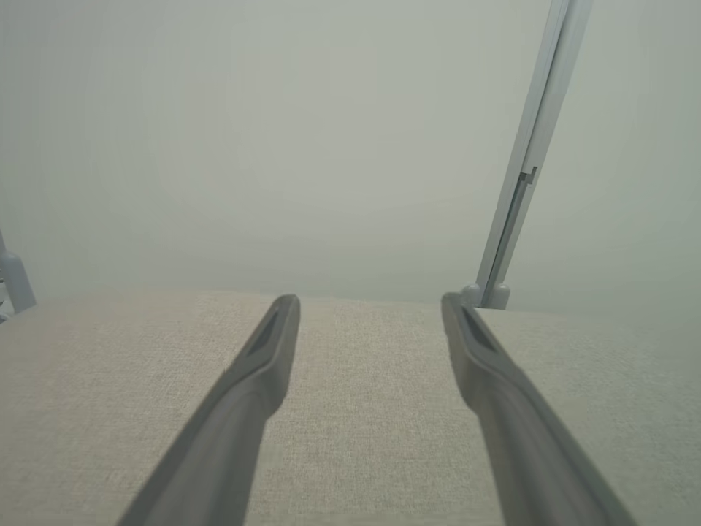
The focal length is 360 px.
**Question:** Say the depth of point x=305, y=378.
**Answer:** Approximately 285 mm.

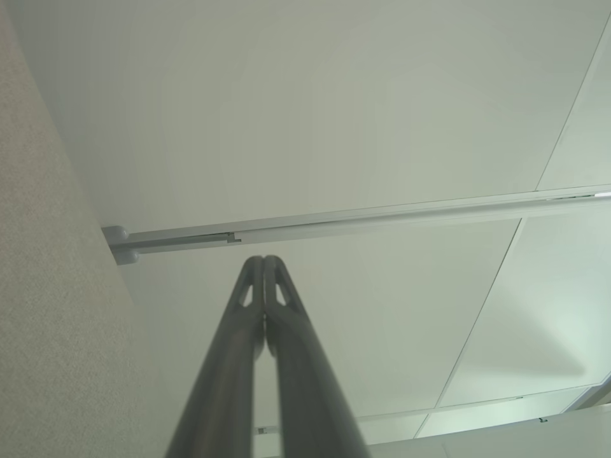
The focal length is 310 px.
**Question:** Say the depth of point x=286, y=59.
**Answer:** Approximately 401 mm.

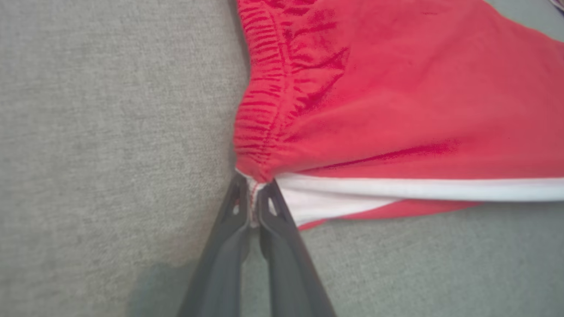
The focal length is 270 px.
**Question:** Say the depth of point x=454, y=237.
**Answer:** Approximately 138 mm.

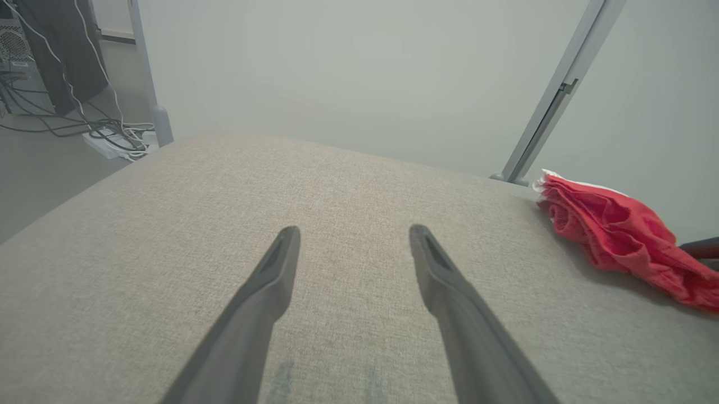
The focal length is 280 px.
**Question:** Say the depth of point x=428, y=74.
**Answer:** Approximately 616 mm.

